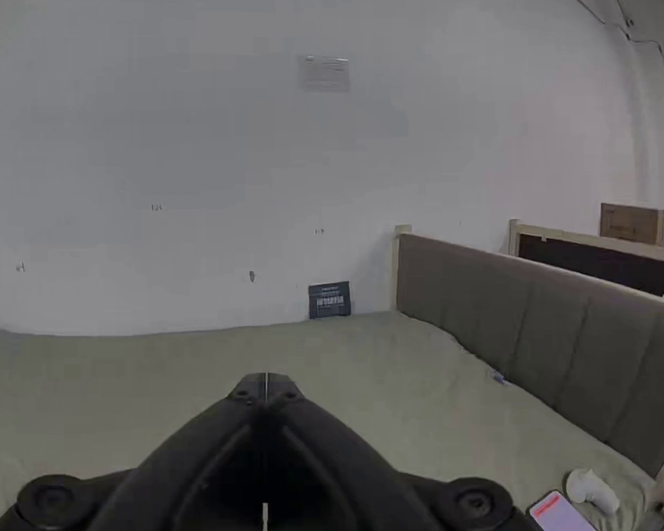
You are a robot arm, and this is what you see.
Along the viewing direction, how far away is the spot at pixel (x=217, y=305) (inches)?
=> 43.1 inches
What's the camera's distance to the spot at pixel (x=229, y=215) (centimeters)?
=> 104.7 centimeters
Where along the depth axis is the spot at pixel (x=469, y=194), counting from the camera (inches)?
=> 55.7 inches
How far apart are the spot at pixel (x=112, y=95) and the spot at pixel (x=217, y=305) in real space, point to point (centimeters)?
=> 90.5 centimeters
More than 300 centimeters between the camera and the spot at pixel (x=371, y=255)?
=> No
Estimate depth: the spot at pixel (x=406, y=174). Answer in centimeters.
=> 126.5 centimeters
